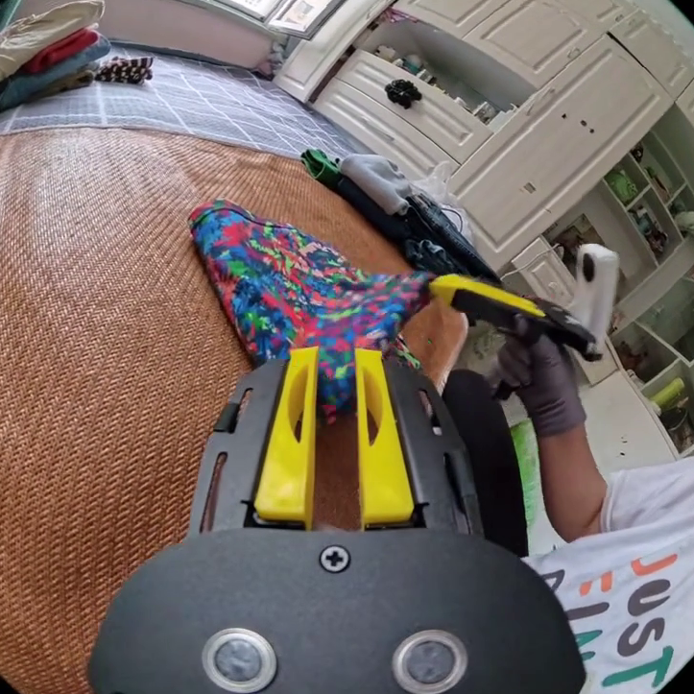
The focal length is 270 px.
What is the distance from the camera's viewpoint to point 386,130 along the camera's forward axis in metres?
1.776

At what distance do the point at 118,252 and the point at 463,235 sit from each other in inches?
59.41

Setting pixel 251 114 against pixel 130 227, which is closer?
pixel 130 227

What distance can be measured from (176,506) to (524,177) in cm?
231.5

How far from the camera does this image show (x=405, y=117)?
1.666 meters

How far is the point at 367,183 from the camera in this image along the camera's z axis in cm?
92.8

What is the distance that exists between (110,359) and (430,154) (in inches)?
89.80

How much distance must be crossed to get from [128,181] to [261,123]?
44.26 inches

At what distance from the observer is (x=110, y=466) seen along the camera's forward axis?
157 mm

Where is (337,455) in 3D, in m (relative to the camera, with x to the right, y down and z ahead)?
(-0.012, 0.138, 0.326)

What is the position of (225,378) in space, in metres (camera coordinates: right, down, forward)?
(-0.134, 0.034, 0.276)

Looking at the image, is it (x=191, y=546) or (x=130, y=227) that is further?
(x=130, y=227)

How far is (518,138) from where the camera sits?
1.350 meters

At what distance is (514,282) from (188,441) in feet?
6.965

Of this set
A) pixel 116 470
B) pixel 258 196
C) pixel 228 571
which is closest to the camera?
pixel 228 571

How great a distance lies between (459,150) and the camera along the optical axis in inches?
62.69

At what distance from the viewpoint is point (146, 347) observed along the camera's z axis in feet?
0.779

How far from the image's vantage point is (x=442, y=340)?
0.815m

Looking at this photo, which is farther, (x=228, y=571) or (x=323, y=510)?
(x=323, y=510)

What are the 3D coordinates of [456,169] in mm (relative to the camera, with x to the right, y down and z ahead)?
(818, -1313, 1657)

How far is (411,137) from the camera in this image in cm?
171.4

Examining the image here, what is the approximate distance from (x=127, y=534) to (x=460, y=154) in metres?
2.379

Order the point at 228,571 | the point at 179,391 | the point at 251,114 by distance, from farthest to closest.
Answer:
the point at 251,114
the point at 179,391
the point at 228,571
